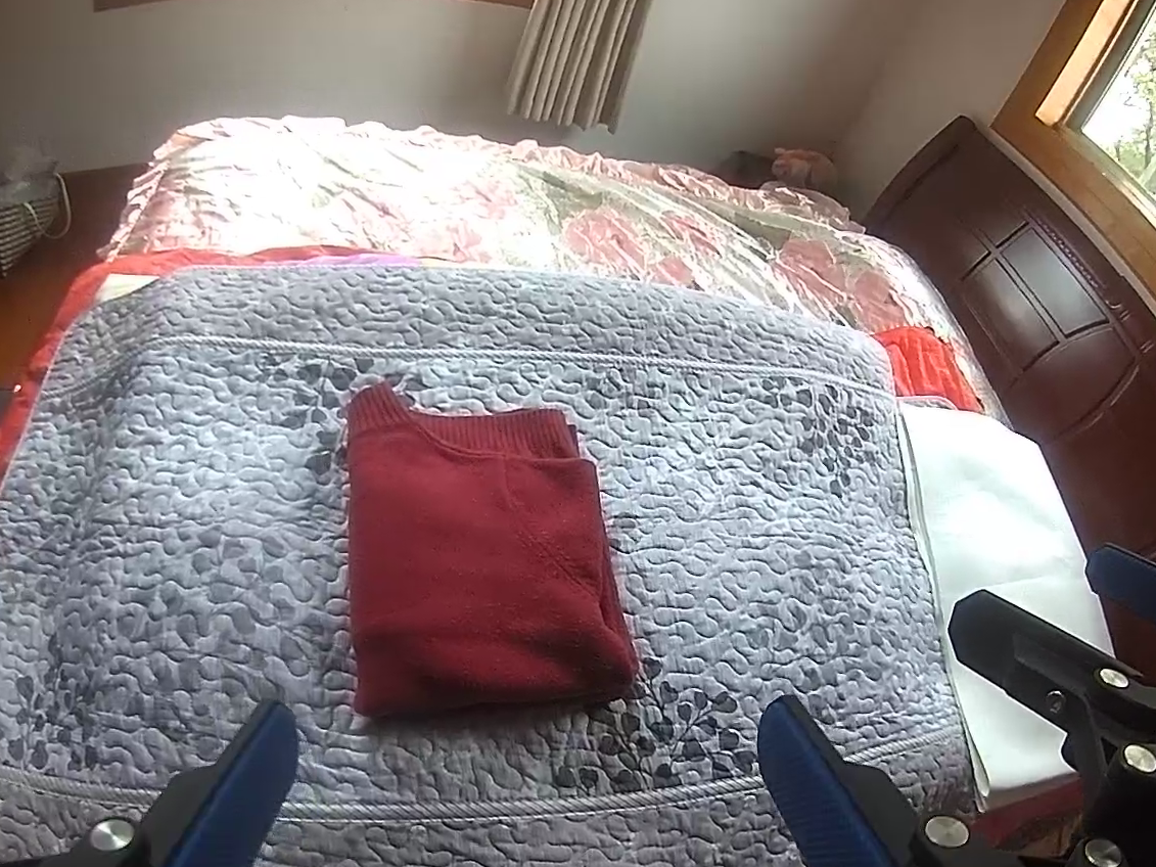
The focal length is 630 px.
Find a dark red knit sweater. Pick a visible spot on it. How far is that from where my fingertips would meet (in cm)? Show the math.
Where the fingertips would meet: at (527, 692), depth ≈ 13.1 cm
Dark red knit sweater: at (483, 561), depth ≈ 50.8 cm
Forward = object depth − fingertip depth = 50.8 − 13.1 = 37.7 cm
Right of the fingertips ≈ -3.6 cm
Down from the fingertips ≈ -0.8 cm
Total distance = √(forward² + right² + down²) = √(37.7² + (-3.6)² + (-0.8)²) = 37.9 cm
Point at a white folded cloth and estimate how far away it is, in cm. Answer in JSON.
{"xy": [999, 541], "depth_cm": 73.7}
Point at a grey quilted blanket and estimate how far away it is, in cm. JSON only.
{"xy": [169, 551], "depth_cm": 48.4}
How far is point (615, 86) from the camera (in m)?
1.580
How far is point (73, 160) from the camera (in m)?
1.511
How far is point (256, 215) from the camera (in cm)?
105.8
